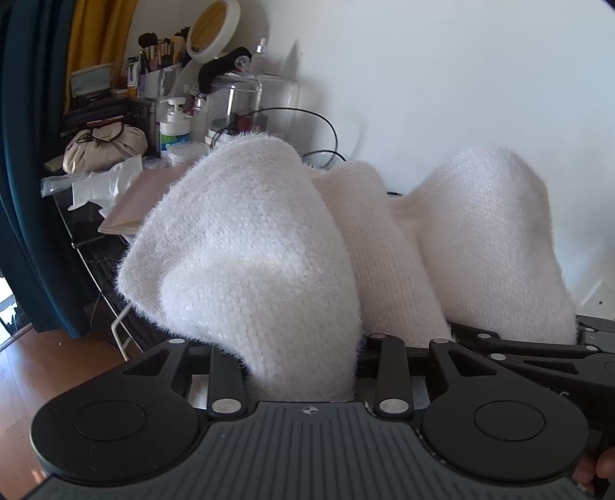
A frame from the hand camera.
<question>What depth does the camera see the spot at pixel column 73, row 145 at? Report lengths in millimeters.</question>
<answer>The range from the camera to the spot at pixel column 73, row 145 is 521 millimeters.</answer>
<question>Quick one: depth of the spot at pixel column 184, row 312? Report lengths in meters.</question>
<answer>The distance from the camera to the spot at pixel column 184, row 312 is 0.086 meters.</answer>
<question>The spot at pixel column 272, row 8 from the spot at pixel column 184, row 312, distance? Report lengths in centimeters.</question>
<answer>The distance separating the spot at pixel column 272, row 8 and the spot at pixel column 184, row 312 is roughly 83.4 centimeters.</answer>
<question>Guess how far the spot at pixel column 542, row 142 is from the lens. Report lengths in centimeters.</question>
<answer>The camera is separated from the spot at pixel column 542, row 142 by 38.5 centimeters.</answer>
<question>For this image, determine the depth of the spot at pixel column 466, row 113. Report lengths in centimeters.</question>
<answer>The spot at pixel column 466, row 113 lies at roughly 46.1 centimeters from the camera.</answer>
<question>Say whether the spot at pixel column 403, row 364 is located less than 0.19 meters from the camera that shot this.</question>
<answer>yes</answer>
